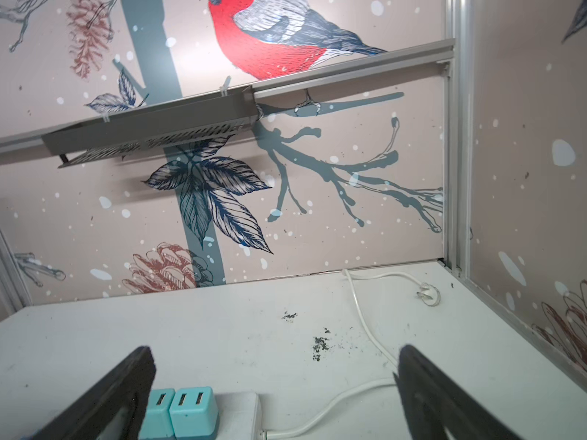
What's the length of the vector from the spot at pixel 181,282 to the spot at pixel 120,276?
[A] 0.050 metres
[B] 0.095 metres
[C] 0.346 metres
[D] 0.181 metres
Answer:
[D]
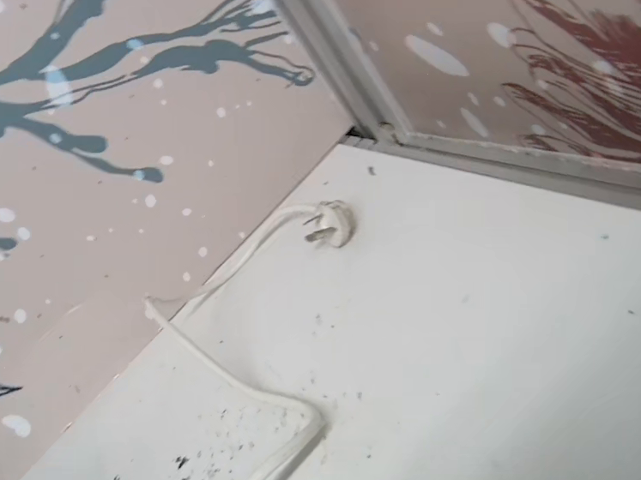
What's the length of the vector from the spot at pixel 10,119 to the spot at pixel 594,321?
[A] 0.156 metres
[B] 0.480 metres
[C] 0.273 metres
Answer:
[B]
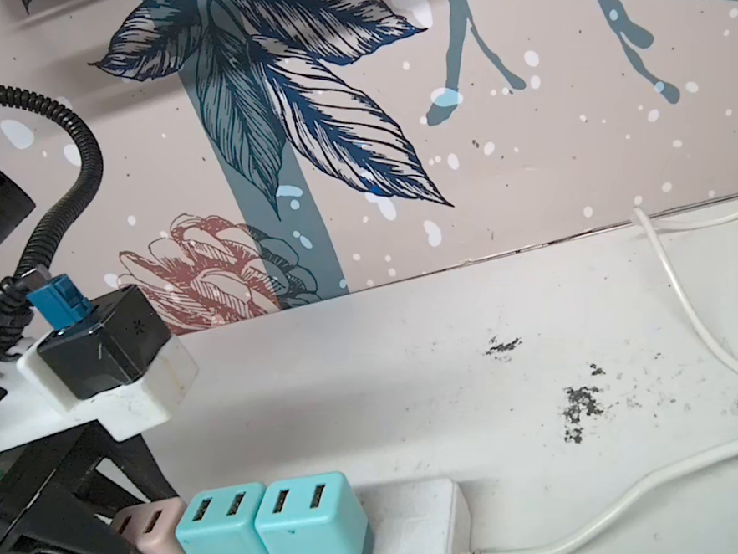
What's the length of the vector from the spot at pixel 263,96 to the spot at pixel 393,547?
[A] 0.441 metres
[B] 0.771 metres
Answer:
[A]
